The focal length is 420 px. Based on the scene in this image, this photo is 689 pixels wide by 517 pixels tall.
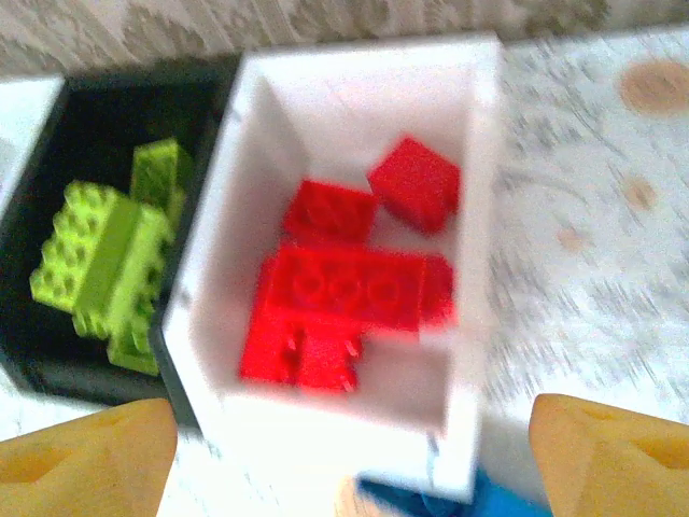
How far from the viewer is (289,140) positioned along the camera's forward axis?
0.235m

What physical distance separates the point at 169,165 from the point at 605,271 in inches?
10.28

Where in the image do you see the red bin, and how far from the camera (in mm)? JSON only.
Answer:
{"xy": [355, 108], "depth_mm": 215}

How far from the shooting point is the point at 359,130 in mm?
232

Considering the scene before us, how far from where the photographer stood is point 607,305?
0.200m

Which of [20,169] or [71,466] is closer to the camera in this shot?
[71,466]

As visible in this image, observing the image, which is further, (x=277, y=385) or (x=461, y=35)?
(x=461, y=35)

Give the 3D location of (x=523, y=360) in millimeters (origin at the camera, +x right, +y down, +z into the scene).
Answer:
(85, 49, 202)

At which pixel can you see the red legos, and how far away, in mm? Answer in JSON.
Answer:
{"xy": [345, 284], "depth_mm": 173}

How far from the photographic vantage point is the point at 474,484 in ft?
0.548

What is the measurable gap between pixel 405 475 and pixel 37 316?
21.0 centimetres

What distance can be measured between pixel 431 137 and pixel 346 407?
5.63 inches

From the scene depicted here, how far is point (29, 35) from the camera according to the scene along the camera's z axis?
0.328 meters

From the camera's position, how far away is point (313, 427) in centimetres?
17.4

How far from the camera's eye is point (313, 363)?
0.618 feet

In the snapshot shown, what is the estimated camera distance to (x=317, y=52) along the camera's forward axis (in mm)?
197

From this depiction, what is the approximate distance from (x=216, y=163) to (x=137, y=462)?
0.139 m

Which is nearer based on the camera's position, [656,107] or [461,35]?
[656,107]

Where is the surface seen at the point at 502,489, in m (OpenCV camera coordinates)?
(0.060, 0.089, 0.161)
